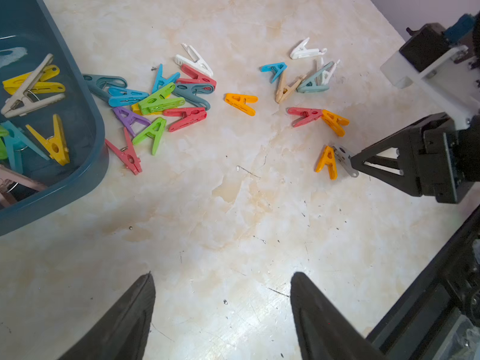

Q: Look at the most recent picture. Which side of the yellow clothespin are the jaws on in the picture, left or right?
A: right
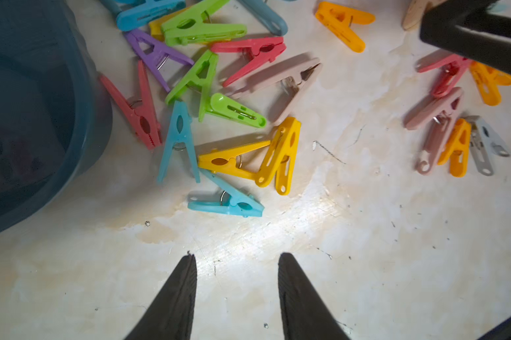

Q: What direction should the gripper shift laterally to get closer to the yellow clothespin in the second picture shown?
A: right
